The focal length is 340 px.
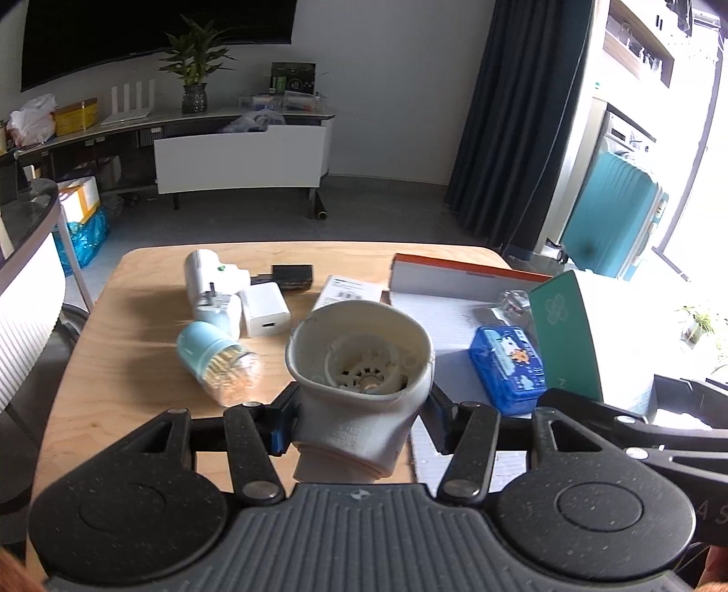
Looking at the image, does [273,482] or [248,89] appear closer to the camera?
[273,482]

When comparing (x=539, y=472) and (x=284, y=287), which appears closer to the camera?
(x=539, y=472)

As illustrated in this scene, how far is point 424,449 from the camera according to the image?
0.229 m

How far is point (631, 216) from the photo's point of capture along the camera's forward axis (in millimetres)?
885

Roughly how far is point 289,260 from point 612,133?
1.531 meters

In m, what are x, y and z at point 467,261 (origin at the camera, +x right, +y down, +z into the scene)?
(0.150, -0.075, 0.462)

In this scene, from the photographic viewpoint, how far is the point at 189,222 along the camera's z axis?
1178 millimetres

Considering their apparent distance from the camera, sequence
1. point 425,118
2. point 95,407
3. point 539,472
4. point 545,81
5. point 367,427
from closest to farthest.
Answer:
point 539,472, point 367,427, point 95,407, point 545,81, point 425,118

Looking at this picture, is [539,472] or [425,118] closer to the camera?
[539,472]

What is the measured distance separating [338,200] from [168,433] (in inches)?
57.95

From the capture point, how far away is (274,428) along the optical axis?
10.3 cm

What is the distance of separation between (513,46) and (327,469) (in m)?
1.441

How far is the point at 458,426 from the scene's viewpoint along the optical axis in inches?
4.00

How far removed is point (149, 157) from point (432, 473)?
1521 mm

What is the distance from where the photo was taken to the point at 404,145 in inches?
56.17

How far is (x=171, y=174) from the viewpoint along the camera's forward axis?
3.010 ft

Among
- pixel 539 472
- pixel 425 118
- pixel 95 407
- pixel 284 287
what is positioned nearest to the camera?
pixel 539 472

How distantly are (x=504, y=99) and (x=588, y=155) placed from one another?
45.1 cm

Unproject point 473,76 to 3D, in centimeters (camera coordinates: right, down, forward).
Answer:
(51.3, -108.0, 121.9)

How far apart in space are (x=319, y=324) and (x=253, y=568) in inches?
3.98

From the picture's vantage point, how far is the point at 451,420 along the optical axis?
0.104m

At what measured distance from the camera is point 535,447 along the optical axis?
0.074 metres

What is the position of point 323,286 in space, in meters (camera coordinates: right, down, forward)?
(-0.036, -0.027, 0.329)
